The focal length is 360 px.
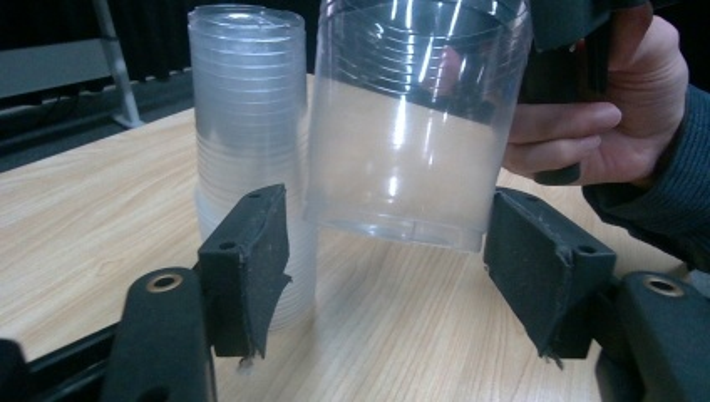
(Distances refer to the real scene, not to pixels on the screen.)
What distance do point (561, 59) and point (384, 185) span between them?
13.4 centimetres

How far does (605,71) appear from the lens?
135mm

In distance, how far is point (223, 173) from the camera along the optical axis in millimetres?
175

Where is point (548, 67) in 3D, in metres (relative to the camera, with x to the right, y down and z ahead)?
(0.096, -0.067, 0.180)

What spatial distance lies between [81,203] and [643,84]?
422 mm

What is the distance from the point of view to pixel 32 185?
0.341 meters

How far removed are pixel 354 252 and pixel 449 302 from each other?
8.7 cm

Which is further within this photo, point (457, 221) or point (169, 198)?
point (169, 198)

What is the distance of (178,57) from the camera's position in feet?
7.313

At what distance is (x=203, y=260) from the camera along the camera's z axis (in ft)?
0.232

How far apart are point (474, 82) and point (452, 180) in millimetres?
28

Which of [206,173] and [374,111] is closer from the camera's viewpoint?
[374,111]

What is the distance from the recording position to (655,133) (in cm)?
19.9

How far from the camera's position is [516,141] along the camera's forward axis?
18.8cm

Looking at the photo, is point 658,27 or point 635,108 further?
point 635,108

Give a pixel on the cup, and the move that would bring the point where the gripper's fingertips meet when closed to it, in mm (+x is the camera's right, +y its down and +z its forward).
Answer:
(414, 126), offset (7, -29, -10)

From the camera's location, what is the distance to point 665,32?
0.161 meters

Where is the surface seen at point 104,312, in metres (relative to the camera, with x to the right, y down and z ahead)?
(-0.166, 0.074, 0.240)
